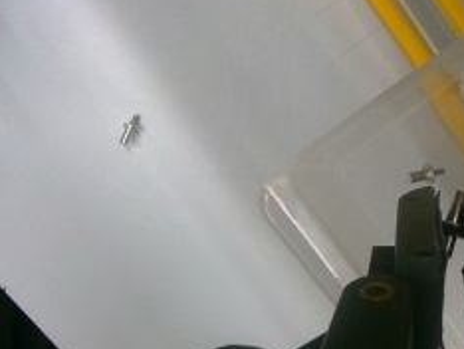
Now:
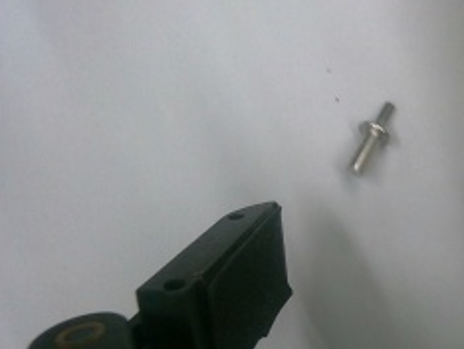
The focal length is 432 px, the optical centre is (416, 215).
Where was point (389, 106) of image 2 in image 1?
[136, 114]
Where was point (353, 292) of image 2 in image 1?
[140, 190]
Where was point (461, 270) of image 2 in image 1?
[182, 175]
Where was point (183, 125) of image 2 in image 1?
[54, 136]
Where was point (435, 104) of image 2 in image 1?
[155, 110]
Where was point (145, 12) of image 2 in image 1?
[27, 94]
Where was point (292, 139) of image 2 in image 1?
[100, 134]
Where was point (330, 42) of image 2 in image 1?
[106, 93]
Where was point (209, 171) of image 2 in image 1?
[69, 152]
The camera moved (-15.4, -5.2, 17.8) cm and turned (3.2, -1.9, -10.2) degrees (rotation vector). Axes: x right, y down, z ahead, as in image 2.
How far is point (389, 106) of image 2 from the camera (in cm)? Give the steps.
Same point in image 1: (136, 114)
Lens distortion: small
With the camera's turn undone = (136, 114) rotated by (-3.2, 1.9, 10.2) degrees = (179, 96)
Shift in x = 179 − 389 = -210 px
Pixels from centre = 179 − 416 = -237 px
Depth = (focal length × move right − pixels from centre × move ahead) / shift = (432 × (-15.4) − (-237) × 17.8) / (-210) = (-6652.8 − (-4218.6)) / (-210) = -2434.2 / (-210) = 11.6 cm
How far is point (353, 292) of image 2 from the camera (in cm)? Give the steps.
Same point in image 1: (140, 190)
Lens distortion: small
With the camera's turn undone = (140, 190) rotated by (-3.2, 1.9, 10.2) degrees = (167, 168)
Shift in x = 167 − 353 = -186 px
Pixels from centre = 167 − 416 = -249 px
Depth = (focal length × move right − pixels from centre × move ahead) / shift = (432 × (-15.4) − (-249) × 17.8) / (-186) = (-6652.8 − (-4432.2)) / (-186) = -2220.6 / (-186) = 11.9 cm
